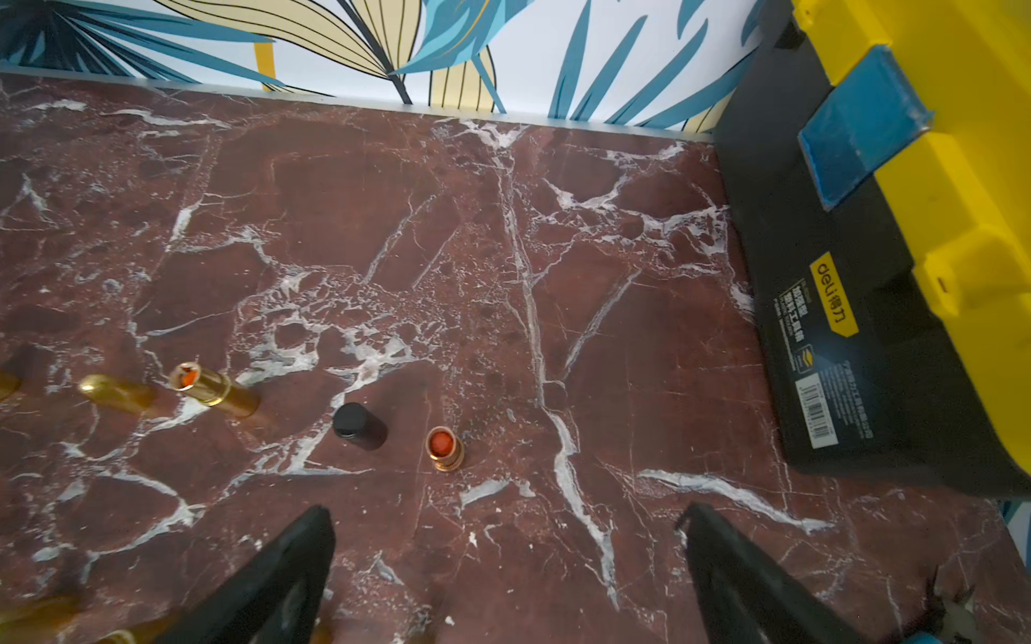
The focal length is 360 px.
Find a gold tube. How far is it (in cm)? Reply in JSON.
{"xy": [195, 381], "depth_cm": 20.7}
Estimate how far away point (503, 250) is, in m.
0.32
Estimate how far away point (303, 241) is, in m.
0.32
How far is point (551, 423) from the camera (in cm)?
26.2
